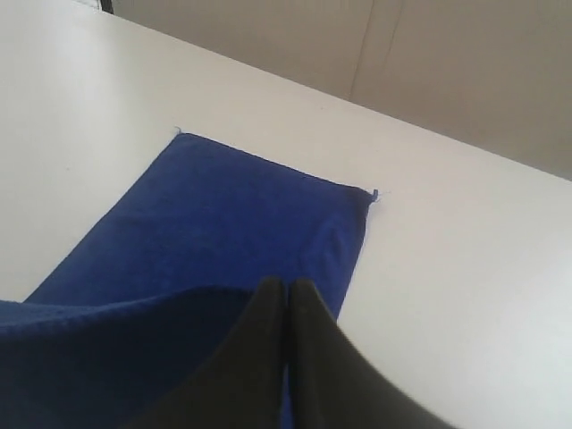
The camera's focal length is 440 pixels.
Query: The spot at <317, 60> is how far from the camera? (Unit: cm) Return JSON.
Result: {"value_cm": 107.6}
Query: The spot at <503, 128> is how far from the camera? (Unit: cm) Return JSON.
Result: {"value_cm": 101.7}
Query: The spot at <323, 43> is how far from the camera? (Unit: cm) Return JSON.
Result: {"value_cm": 104.4}
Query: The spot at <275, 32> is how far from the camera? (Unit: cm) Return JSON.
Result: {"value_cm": 105.1}
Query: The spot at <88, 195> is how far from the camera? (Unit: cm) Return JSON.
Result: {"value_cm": 52.8}
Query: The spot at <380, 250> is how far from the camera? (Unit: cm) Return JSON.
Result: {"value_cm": 51.2}
